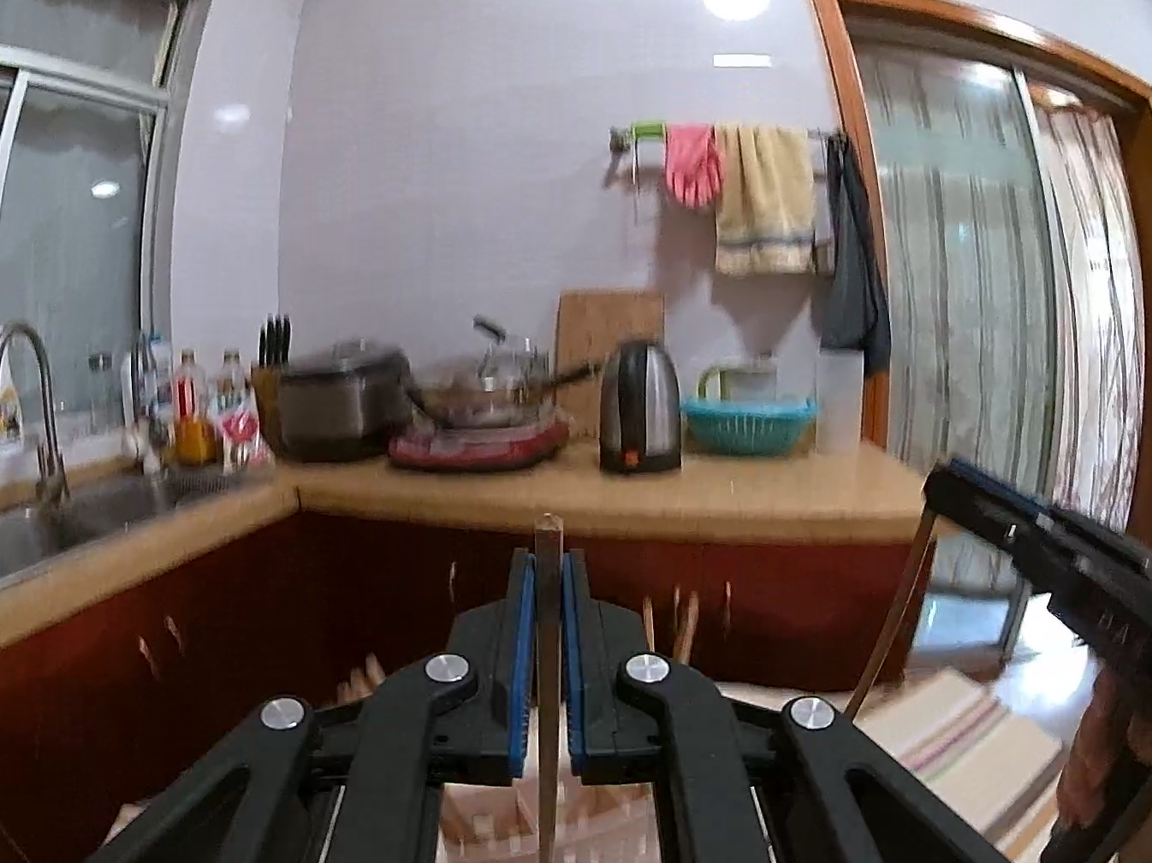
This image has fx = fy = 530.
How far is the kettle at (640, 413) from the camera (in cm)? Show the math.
Real span ≈ 22.0 cm
Edge pixels: (640, 339), (640, 472)
Span in pixels = 472 - 339 = 133 px
Depth = focal length × real span / span in pixels = 530 × 22.0 / 133 = 87.7 cm
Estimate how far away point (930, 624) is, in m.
1.300
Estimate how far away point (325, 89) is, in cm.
135.9
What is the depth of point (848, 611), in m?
0.670
